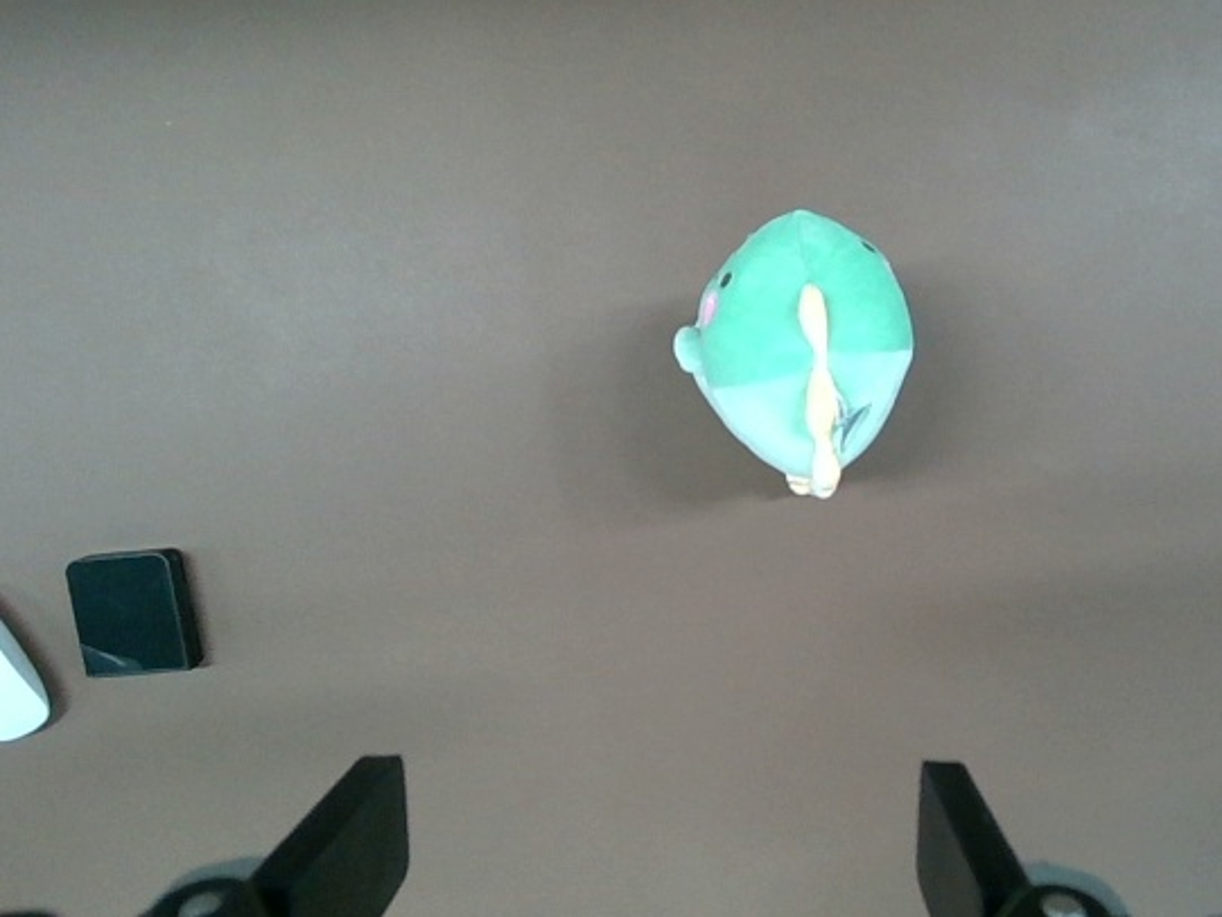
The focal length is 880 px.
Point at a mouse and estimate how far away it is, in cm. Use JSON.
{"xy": [16, 687], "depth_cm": 59.0}
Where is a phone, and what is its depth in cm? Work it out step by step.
Pixel: (132, 610)
Edges: (123, 552), (145, 674)
Apparent span = sqrt((145 - 123)^2 + (674 - 552)^2) = 124 px
Actual span: about 8.6 cm
Depth = focal length * actual span / apparent span = 880 * 8.6 / 124 = 61.0 cm
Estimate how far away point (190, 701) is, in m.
0.608
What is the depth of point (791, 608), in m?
0.592
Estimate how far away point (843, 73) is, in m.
0.544
